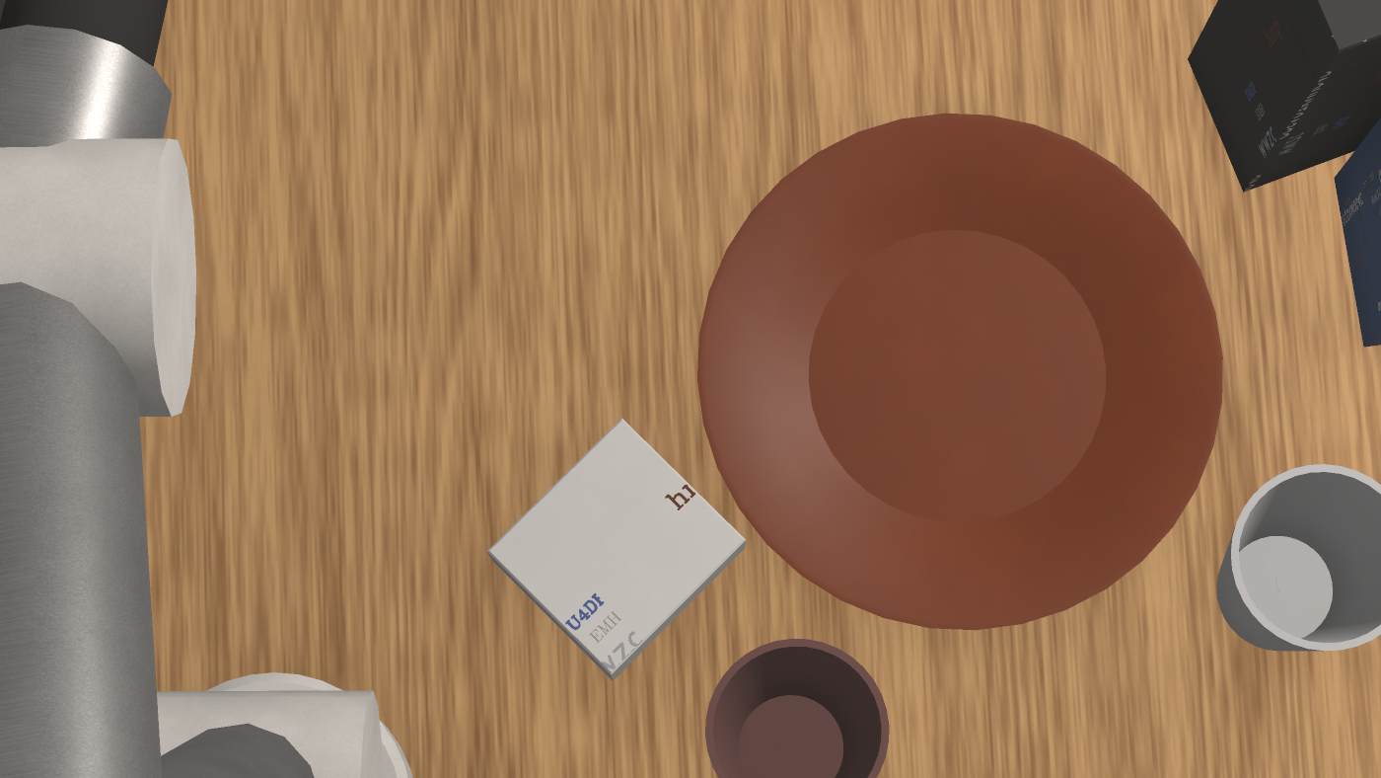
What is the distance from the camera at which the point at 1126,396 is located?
1347 mm

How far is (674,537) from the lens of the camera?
1.317 m

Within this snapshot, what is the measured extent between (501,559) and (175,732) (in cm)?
17.2

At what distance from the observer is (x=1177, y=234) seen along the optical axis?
1347mm

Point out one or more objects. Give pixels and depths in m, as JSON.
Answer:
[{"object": "plate", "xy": [960, 371], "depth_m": 1.353}]

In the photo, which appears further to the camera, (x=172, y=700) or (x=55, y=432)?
(x=172, y=700)

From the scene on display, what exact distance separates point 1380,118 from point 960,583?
0.251m

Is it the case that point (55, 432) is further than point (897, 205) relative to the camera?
No

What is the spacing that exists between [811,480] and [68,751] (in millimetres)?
534

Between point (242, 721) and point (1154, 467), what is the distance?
15.39 inches

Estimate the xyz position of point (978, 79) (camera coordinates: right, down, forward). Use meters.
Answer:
(0.122, -0.132, 1.380)

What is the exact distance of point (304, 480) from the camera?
53.13 inches

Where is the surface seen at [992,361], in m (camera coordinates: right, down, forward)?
(0.126, -0.011, 1.353)

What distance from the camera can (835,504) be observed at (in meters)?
1.338

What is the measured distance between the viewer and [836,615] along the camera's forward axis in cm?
133.8

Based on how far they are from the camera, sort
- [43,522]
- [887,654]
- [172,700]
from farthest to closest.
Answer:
[887,654]
[172,700]
[43,522]

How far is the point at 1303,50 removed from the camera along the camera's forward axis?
1207 millimetres

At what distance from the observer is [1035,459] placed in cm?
134.6
